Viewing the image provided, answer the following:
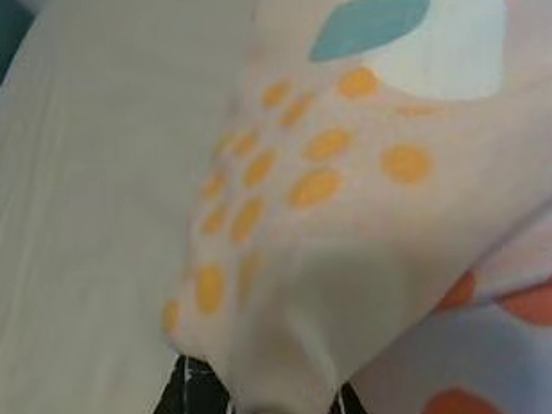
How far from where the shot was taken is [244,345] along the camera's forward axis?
0.263 ft

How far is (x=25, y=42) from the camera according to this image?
0.873 m

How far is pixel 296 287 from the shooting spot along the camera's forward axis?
0.084 metres

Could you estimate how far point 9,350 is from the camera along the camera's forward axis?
60.8 centimetres

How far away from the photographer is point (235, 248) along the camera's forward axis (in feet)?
0.309

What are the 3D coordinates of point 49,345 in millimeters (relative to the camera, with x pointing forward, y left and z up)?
(586, 186, -114)

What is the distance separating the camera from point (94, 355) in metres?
0.548

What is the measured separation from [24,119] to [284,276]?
30.17 inches

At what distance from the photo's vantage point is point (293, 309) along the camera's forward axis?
0.082 meters

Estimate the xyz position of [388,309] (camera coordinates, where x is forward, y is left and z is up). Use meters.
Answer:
(0.097, -0.014, -0.013)

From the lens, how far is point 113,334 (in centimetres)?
54.9

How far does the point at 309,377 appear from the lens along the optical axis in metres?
0.077

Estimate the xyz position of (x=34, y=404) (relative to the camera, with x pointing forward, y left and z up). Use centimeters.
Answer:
(55.3, 18.8, -15.4)
